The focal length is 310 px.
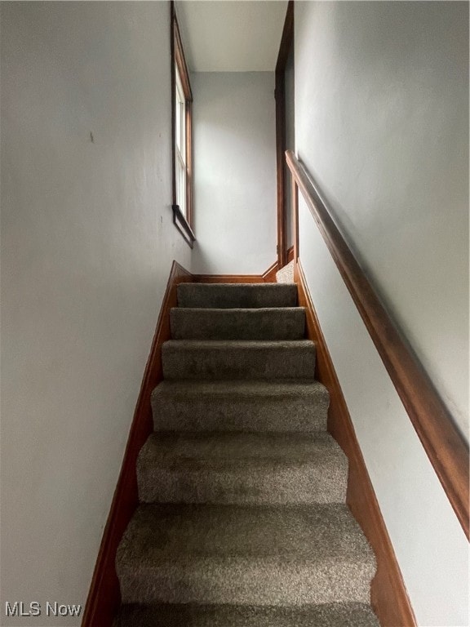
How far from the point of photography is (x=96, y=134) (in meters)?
0.94

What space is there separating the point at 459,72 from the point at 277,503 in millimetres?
1344

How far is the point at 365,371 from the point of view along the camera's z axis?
3.51 ft

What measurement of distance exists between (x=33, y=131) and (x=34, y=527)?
0.80m

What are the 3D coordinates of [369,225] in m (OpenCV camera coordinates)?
(0.47, -0.30, 1.08)

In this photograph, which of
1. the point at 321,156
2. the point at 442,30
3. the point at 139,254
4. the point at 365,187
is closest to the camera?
the point at 442,30

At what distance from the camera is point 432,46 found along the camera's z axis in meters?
0.73

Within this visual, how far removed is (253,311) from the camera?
186 cm

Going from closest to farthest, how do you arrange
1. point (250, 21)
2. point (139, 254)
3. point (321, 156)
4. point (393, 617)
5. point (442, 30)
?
point (442, 30) < point (393, 617) < point (139, 254) < point (321, 156) < point (250, 21)

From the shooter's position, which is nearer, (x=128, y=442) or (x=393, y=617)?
(x=393, y=617)

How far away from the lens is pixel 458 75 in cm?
65

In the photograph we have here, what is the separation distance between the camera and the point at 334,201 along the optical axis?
1430mm

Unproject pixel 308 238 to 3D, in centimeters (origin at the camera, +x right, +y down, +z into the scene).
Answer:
(45, -46, 191)

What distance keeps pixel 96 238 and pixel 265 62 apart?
120 inches

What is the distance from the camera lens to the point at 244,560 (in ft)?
3.09

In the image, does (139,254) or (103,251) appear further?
(139,254)

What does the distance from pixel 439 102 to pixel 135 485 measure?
4.79 ft

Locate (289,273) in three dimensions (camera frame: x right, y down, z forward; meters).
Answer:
(0.43, -0.31, 2.45)

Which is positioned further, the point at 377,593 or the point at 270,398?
the point at 270,398

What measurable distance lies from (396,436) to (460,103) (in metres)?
0.81

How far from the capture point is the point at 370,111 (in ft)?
3.48

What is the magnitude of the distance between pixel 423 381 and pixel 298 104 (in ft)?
7.29

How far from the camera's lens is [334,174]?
1.43 metres
